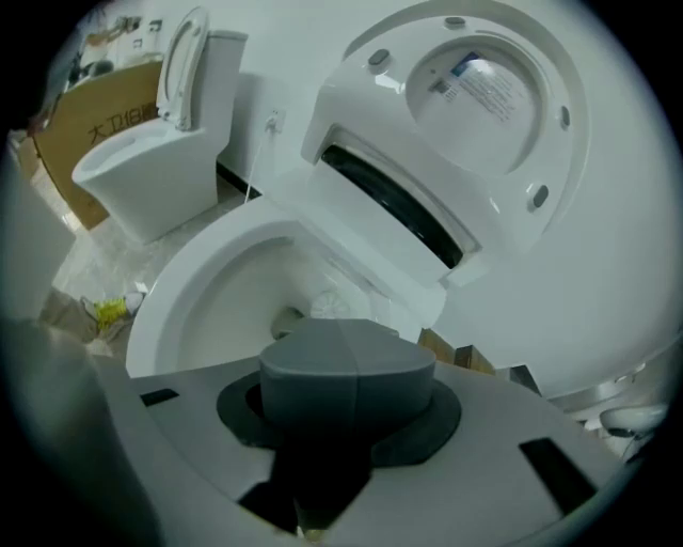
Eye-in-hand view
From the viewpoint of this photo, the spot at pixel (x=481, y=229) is 0.190 m away.
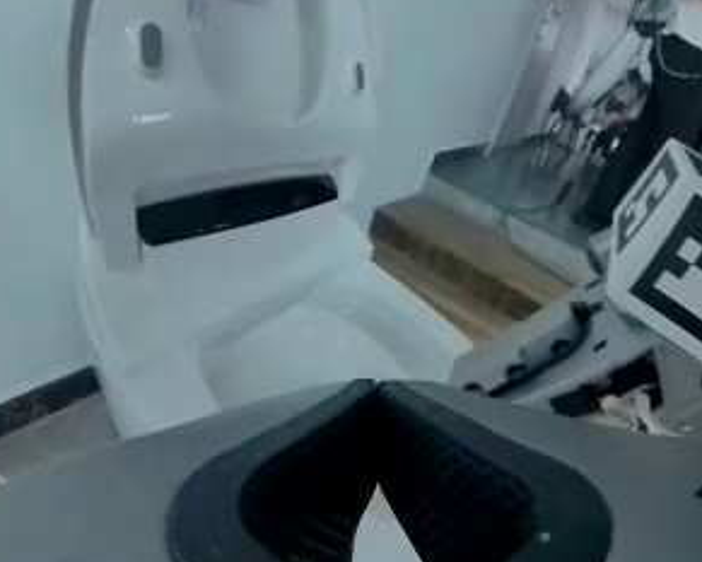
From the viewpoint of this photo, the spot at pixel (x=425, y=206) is 1.423 m away.
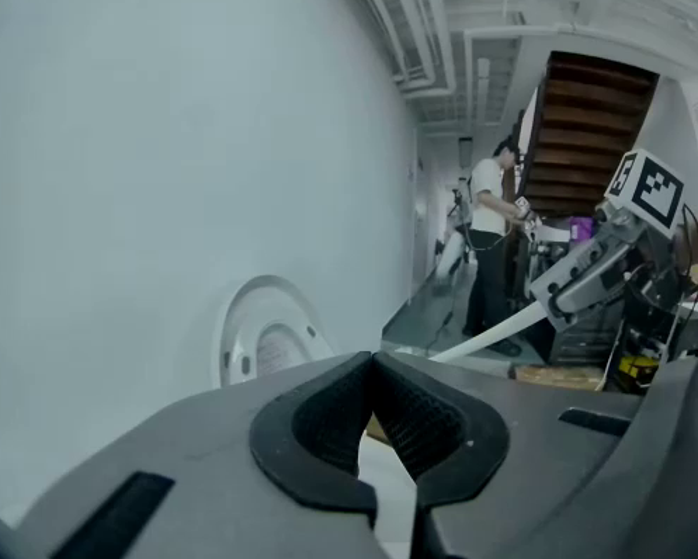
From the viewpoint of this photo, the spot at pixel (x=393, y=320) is 1.997 m away.
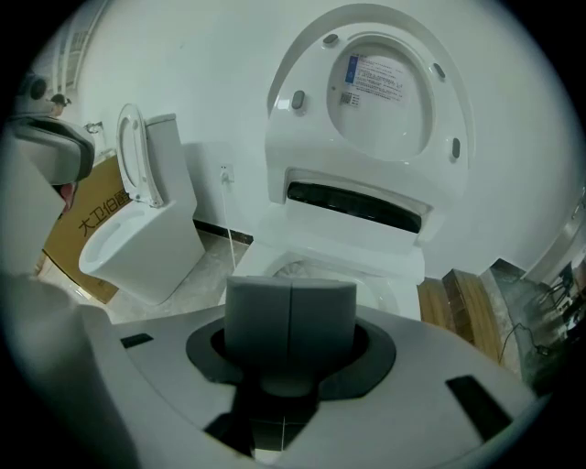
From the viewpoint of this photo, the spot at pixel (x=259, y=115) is 0.378 m away.
